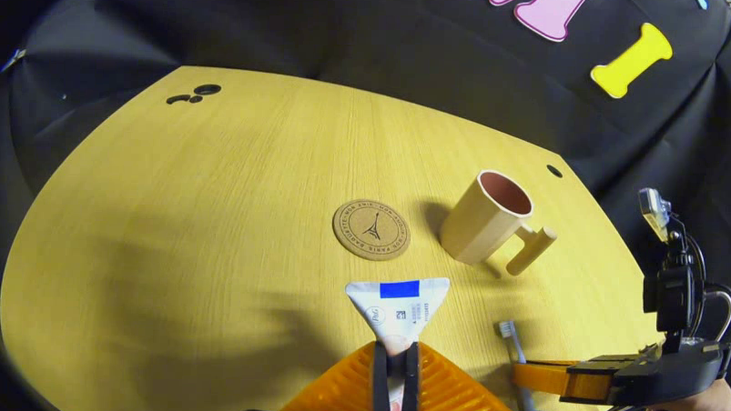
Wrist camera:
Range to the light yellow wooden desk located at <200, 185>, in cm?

Approximately 29.9 cm.

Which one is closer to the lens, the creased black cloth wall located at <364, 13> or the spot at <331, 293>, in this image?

Should be the spot at <331, 293>.

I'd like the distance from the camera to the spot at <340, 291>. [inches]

It's roughly 10.1 in from the lens.

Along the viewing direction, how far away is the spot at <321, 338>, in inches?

It's about 8.6 in away.

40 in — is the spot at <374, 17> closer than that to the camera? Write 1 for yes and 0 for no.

1

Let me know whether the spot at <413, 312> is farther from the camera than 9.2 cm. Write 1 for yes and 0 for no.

1

